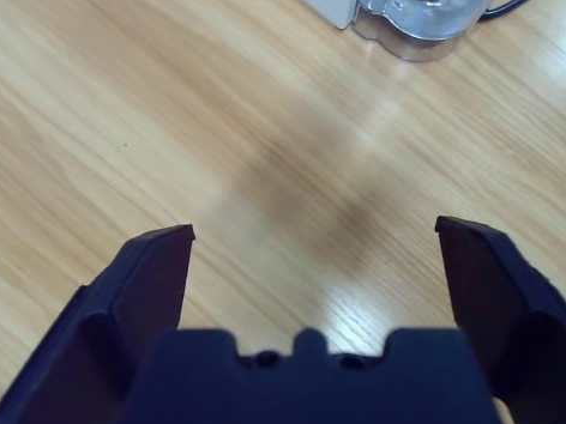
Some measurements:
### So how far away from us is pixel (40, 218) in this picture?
It's roughly 0.251 m from the lens.

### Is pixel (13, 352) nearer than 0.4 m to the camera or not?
yes

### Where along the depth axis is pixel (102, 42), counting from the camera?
Looks like 0.267 m.

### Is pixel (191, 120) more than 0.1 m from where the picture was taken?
yes

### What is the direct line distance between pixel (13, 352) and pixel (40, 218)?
Roughly 0.091 m in a straight line.

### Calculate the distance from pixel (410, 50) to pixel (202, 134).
About 0.149 m, straight-line.

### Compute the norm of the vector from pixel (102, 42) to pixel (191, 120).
0.084 m or so.

